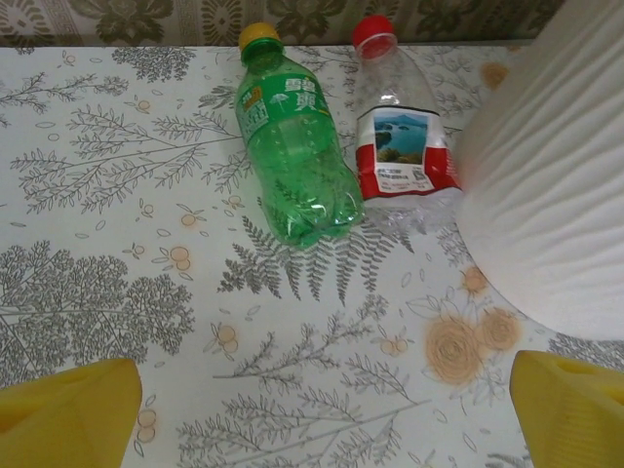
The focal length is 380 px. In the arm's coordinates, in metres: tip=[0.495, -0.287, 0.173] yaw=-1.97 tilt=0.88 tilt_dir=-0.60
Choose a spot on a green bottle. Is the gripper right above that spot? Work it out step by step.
Green bottle: at (292, 156)
Going straight down, the gripper lands at: (265, 387)
Offset right in the image ≈ 0.006 m
Offset up in the image ≈ 0.125 m
Image right, in the arm's axes = (cos(yaw), sin(yaw)) = (cos(-1.97), sin(-1.97)) = (-0.389, -0.921)
Image up, in the arm's axes = (-sin(yaw), cos(yaw)) = (0.921, -0.389)
Move = offset right × image right + offset up × image up = 0.006 × (-0.389, -0.921) + 0.125 × (0.921, -0.389) = (0.113, -0.054) m
Target = tip + move = (0.495, -0.287) + (0.113, -0.054) = (0.608, -0.341) m
Distance to move = √(0.113² + (-0.054)²) = 0.125 m
Lined up (within 0.02 m)? 0.125 ≥ 0.02, so no
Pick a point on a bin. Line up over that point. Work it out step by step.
Bin: at (556, 195)
Going straight down, the gripper lands at: (265, 387)
Offset right in the image ≈ 0.143 m
Offset up in the image ≈ 0.092 m
Image right, in the arm's axes = (cos(yaw), sin(yaw)) = (cos(-1.97), sin(-1.97)) = (-0.389, -0.921)
Image up, in the arm's axes = (-sin(yaw), cos(yaw)) = (0.921, -0.389)
Move = offset right × image right + offset up × image up = 0.143 × (-0.389, -0.921) + 0.092 × (0.921, -0.389) = (0.029, -0.167) m
Target = tip + move = (0.495, -0.287) + (0.029, -0.167) = (0.524, -0.454) m
Distance to move = √(0.029² + (-0.167)²) = 0.169 m
Already lined up (within 0.02 m)? 0.169 ≥ 0.02, so no
